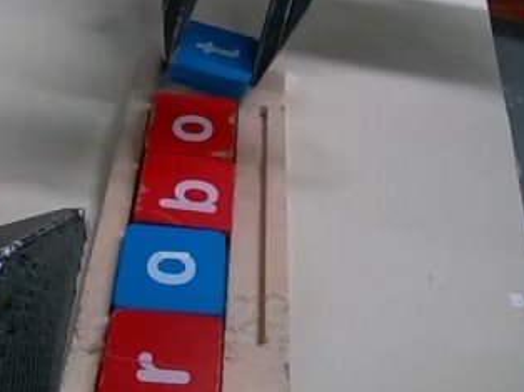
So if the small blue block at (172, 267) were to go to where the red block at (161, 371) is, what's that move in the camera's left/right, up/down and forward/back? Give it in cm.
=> left: 0.0 centimeters, down: 2.4 centimeters and back: 2.3 centimeters
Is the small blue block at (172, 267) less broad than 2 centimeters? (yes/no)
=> no
